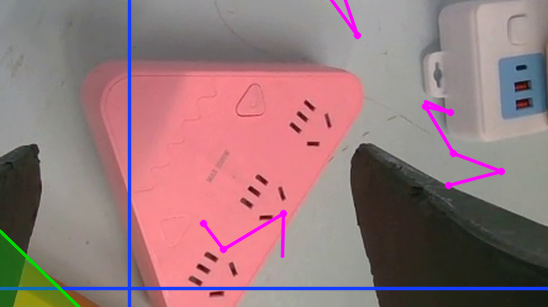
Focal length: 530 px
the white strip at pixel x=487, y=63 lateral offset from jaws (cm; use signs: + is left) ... -16
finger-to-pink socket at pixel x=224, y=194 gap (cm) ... 9
